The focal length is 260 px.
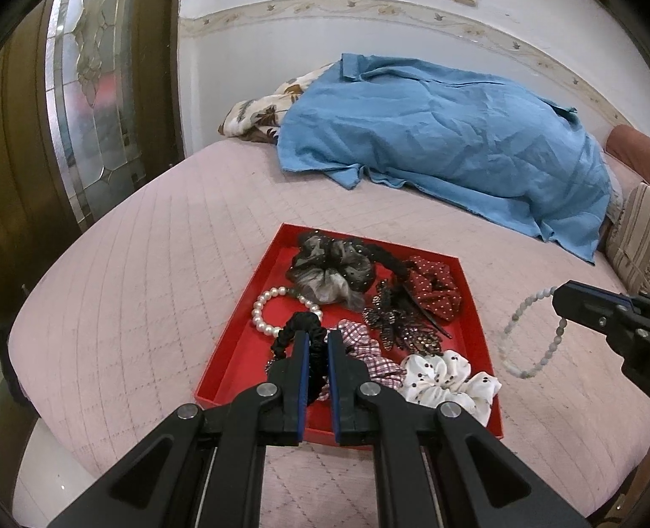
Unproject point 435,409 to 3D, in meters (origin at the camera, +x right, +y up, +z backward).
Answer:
(0.035, -0.046, -0.067)

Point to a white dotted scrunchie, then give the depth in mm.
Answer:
[443,376], 187 mm

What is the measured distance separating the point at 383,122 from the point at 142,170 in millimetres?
877

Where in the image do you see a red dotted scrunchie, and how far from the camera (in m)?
(434, 292), 0.268 m

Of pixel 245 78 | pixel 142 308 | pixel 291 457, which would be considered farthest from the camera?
pixel 245 78

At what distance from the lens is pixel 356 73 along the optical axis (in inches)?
25.75

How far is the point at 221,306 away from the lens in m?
0.25

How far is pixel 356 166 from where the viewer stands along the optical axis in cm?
54.8

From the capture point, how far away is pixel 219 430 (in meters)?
0.06

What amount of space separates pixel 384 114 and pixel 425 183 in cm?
20.0

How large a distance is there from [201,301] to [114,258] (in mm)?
194

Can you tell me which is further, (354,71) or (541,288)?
(354,71)

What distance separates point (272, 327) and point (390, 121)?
1.746 ft

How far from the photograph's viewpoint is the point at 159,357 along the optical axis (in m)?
0.20

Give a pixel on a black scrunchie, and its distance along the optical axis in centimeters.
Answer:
(298, 331), 11.7 centimeters

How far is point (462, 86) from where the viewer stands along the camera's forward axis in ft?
1.87

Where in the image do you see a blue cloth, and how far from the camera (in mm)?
(447, 140), 493 mm

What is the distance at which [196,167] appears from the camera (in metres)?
0.56

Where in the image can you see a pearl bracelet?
(270, 308)

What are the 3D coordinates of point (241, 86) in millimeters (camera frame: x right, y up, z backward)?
(-329, 714, -819)

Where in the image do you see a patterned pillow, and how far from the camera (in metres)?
[259,110], 0.629 metres

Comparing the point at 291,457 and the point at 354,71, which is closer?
the point at 291,457

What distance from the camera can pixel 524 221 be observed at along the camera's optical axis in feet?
1.68
